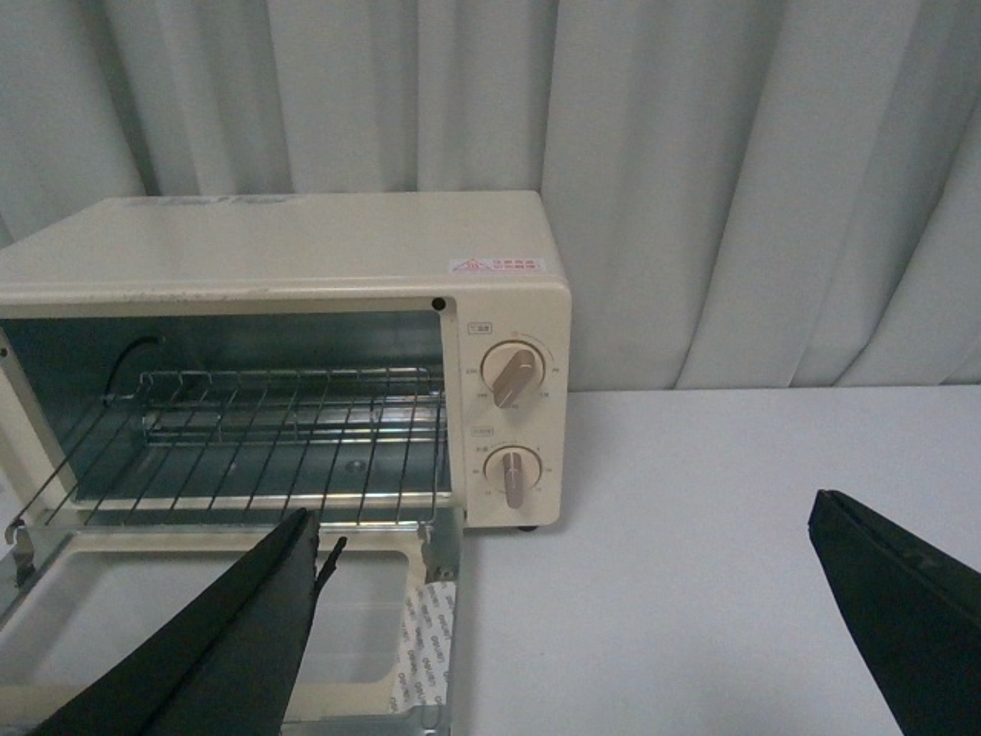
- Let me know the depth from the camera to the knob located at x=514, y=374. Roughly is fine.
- The knob located at x=514, y=374 sits about 34 cm away.
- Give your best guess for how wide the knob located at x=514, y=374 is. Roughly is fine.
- About 3 cm across.
